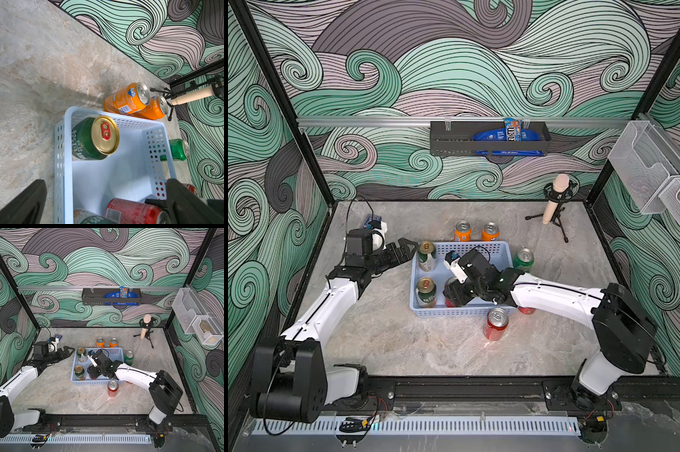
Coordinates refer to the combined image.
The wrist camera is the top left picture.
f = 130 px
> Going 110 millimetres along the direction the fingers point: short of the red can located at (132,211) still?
No
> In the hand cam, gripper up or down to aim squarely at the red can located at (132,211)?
Down
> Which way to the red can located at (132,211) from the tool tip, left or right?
Right
